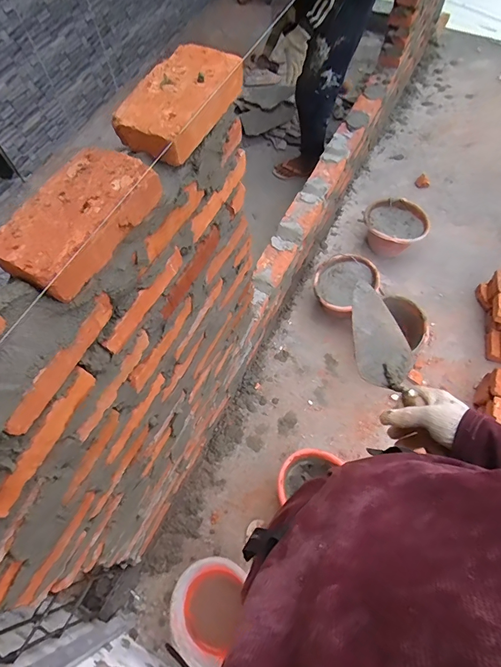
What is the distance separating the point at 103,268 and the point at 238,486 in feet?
3.407

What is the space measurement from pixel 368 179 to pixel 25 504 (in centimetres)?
189.3

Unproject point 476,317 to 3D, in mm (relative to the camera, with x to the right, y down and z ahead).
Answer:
(903, -63, 1558)

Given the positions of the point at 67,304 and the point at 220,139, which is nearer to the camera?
the point at 67,304

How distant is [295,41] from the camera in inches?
52.11

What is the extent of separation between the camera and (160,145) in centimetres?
49.9

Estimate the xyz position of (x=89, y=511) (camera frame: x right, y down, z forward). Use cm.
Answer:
(-28.7, 31.7, 69.1)

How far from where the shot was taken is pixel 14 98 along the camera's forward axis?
1711mm

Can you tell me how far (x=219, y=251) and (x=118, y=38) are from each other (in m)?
2.007

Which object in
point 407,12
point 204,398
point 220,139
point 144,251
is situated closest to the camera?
point 144,251

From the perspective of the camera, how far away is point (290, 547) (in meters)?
0.303

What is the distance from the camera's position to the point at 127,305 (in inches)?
21.39

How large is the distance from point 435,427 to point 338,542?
0.954 feet

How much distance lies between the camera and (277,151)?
6.531 ft

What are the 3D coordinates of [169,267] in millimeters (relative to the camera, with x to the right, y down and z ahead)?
(-127, -103, 607)

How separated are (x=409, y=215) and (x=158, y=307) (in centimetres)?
132.0

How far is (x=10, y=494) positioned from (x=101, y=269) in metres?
0.293

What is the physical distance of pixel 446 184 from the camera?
6.215 ft

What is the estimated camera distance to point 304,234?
4.736 ft

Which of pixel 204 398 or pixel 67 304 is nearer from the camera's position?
pixel 67 304

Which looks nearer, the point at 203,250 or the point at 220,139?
the point at 220,139

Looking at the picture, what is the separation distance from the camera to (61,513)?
23.42 inches

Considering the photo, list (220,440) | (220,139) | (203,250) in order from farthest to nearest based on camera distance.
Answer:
(220,440) > (203,250) > (220,139)
